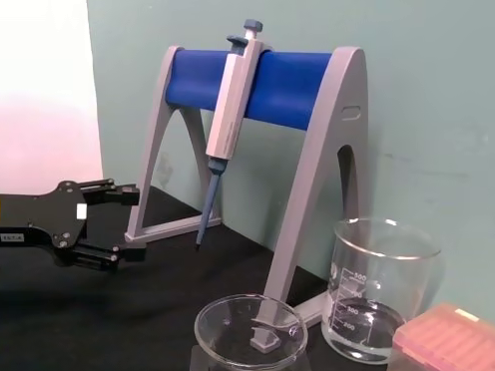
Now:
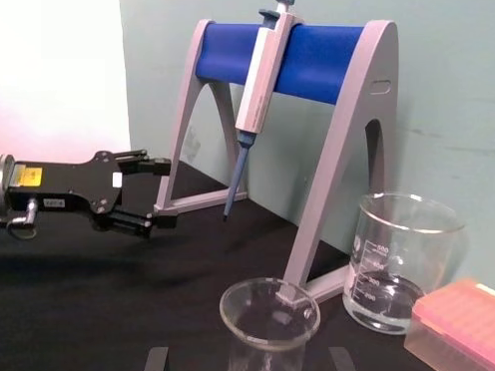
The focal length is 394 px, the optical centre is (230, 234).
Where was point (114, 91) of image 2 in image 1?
[84, 116]
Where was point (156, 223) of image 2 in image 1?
[123, 256]
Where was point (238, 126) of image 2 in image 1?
[208, 152]
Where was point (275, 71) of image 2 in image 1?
[245, 97]
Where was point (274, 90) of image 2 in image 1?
[245, 116]
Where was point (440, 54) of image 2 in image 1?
[407, 80]
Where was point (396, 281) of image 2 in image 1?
[375, 308]
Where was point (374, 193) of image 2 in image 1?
[349, 219]
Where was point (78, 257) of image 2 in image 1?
[42, 292]
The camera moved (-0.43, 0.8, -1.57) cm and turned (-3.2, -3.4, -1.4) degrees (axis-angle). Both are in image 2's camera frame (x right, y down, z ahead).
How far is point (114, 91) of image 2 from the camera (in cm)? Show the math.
In image 1: (84, 116)
Lens distortion: small
Without the rotation = (84, 116) rotated by (3.2, 3.4, 1.4) degrees = (111, 91)
Disparity in x = 111 − 114 = -3 px, too small to triangulate
Depth by eye ≈ 102.8 cm
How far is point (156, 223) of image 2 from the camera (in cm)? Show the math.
In image 1: (123, 256)
Lens distortion: small
Without the rotation = (123, 256) rotated by (3.2, 3.4, 1.4) degrees = (148, 232)
Disparity in y = 232 − 223 = 9 px, too small to triangulate
Depth by eye ≈ 36.5 cm
